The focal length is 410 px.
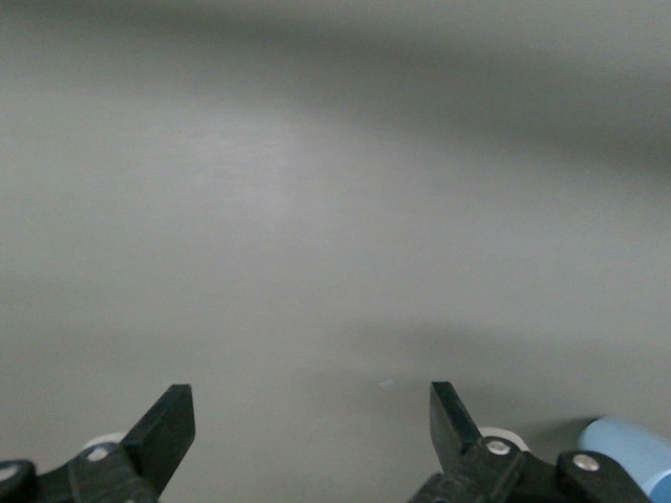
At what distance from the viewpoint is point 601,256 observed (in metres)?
0.431

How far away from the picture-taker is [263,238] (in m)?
0.441

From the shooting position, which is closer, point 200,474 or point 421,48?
point 421,48

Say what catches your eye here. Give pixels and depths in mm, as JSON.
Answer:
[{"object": "cup", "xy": [628, 445], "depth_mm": 388}]

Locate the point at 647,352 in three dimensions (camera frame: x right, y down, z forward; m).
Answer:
(0.332, 0.104, 0.434)

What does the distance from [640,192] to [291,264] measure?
0.378m

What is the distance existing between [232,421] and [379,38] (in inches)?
17.60

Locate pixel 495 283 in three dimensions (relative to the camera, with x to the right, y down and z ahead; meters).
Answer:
(0.168, 0.029, 0.436)

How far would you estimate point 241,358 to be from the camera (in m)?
0.448

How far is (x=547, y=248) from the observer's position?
1.418ft

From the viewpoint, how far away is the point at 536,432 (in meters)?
0.441

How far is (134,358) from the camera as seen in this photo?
452mm

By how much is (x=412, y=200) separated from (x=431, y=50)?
15.9cm

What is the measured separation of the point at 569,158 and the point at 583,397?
258mm

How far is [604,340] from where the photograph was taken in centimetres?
43.4

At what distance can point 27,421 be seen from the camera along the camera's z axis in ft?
1.507
